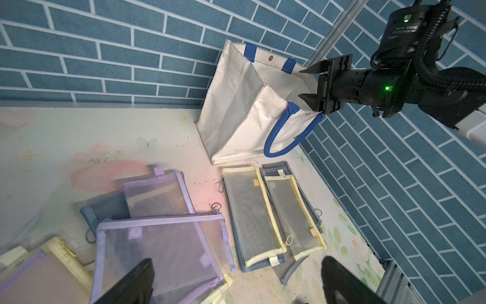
### What's the horizontal direction, as seen in this image, that the purple-trimmed pouch at (184, 244) should be moved to line up with the gripper? Format: JSON
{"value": "right"}

### To back off from the canvas bag at (255, 113), should the gripper slide right or left? Format: JSON
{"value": "left"}

### Will moving the gripper forward by 9 cm overshoot the purple-trimmed pouch at (184, 244) at the fingertips? Format: JSON
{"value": false}

### Moving forward 52 cm, would the gripper's fingertips go farther than the canvas bag at (255, 113)? Format: JSON
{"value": true}

### With respect to the picture, does the canvas bag at (255, 113) head down or up to reach the purple-trimmed pouch at (184, 244)? Format: JSON
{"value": "down"}

